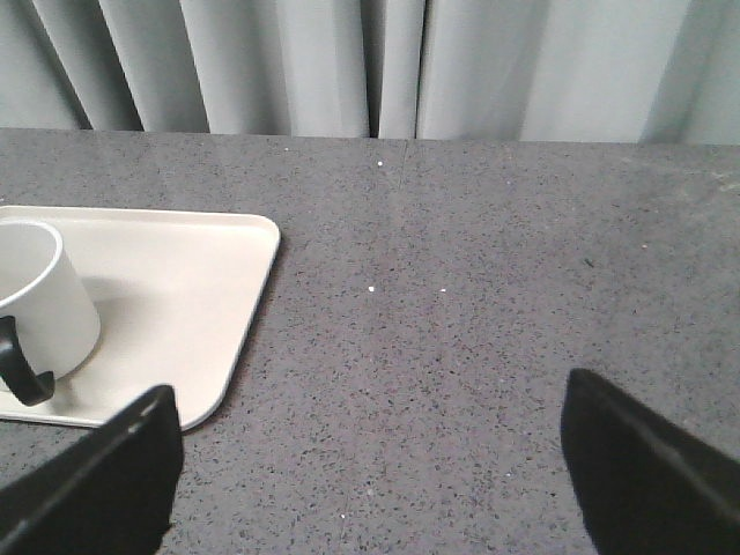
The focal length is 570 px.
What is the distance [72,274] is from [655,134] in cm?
56.2

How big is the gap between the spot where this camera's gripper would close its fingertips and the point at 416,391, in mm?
277

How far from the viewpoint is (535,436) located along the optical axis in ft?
1.175

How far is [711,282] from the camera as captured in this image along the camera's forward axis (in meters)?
0.444

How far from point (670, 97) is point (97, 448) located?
62.6cm

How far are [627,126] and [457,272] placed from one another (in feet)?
0.900

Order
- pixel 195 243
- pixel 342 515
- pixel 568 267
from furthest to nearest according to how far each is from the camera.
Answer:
1. pixel 195 243
2. pixel 568 267
3. pixel 342 515

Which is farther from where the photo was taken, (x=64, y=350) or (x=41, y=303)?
(x=64, y=350)

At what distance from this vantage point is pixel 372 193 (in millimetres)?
555

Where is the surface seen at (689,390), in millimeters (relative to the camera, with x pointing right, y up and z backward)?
(212, -82, -376)

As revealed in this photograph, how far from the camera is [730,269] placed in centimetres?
45.3

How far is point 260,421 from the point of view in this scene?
1.236 ft

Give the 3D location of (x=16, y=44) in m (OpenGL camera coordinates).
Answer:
(-0.377, 0.237, -0.618)

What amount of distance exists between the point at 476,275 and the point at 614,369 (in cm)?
12.5

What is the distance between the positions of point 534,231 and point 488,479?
23.6 cm

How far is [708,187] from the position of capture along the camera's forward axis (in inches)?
20.91

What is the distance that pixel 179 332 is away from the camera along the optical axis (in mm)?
435

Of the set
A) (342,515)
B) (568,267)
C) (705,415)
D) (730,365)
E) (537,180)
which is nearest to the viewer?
(342,515)

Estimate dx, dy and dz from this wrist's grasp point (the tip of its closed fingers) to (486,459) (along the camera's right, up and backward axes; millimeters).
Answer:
(70, -87, -232)

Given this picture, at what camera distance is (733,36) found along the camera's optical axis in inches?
21.19

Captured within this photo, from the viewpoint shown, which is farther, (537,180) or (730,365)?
(537,180)

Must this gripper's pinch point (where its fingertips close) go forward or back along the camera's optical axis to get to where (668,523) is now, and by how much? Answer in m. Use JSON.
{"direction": "back", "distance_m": 0.038}

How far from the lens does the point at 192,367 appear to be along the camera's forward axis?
410 mm

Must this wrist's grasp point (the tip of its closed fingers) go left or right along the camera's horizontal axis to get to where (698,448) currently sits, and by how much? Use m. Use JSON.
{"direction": "right", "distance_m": 0.045}

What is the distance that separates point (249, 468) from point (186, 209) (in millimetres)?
287

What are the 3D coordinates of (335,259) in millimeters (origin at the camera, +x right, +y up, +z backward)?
(-26, 4, -488)
